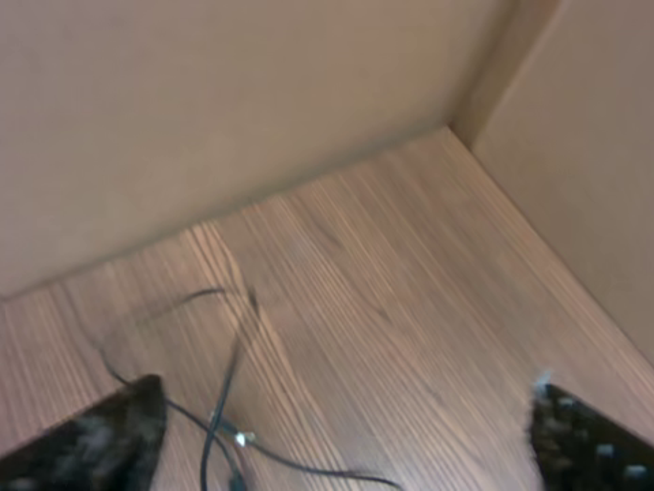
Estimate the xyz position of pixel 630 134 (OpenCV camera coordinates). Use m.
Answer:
(0.313, -0.115, 0.434)

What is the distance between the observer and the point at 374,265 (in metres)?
0.54

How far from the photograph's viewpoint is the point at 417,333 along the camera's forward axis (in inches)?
19.97

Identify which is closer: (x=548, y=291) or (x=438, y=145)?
(x=548, y=291)

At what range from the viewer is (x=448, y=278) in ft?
1.79

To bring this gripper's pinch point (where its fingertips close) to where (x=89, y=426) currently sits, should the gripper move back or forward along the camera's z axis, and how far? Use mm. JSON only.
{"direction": "back", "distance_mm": 24}

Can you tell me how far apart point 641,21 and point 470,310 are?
1.113ft

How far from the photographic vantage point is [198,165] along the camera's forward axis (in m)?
0.48

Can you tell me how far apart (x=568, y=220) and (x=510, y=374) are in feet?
0.69

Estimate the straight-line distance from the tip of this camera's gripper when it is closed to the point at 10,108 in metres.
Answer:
0.35

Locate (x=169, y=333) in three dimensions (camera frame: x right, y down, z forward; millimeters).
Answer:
(-166, 93, 480)

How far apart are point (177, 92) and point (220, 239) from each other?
197 millimetres

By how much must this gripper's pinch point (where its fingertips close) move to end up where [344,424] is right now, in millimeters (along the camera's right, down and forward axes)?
(13, 149, 357)

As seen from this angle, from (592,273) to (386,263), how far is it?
0.26 meters

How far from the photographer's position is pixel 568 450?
3.03 inches

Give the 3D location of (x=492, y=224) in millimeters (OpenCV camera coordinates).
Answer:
(228, -29, 594)

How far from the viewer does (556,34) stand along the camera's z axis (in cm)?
46.4

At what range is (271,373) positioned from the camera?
1.542 ft

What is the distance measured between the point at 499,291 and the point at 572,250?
11.5 centimetres

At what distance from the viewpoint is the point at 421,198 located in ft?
1.98

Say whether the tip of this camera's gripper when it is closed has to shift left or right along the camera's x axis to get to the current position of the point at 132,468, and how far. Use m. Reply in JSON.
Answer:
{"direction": "left", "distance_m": 0.042}

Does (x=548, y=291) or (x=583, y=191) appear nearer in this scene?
(x=583, y=191)

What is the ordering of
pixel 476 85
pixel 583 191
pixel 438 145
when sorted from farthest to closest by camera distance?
pixel 438 145 → pixel 476 85 → pixel 583 191

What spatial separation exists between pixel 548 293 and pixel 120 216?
1.684 ft

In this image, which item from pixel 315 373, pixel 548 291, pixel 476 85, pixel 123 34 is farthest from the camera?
pixel 476 85

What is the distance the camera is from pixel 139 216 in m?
0.49

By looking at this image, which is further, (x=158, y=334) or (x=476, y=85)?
(x=476, y=85)
